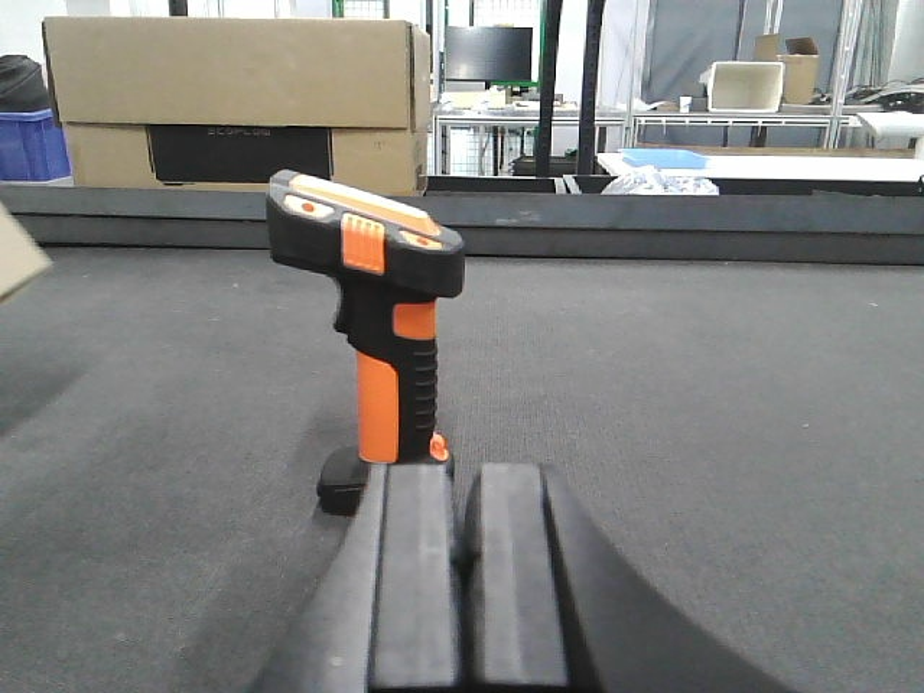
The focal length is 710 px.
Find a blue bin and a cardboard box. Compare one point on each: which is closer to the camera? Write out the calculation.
Blue bin: at (33, 152), depth ≈ 168.4 cm
Cardboard box: at (194, 101), depth ≈ 96.0 cm
Compare the depths: 96.0 < 168.4
Answer: cardboard box
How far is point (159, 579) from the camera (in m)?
0.36
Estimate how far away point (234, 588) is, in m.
0.35
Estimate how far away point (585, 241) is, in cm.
96.3
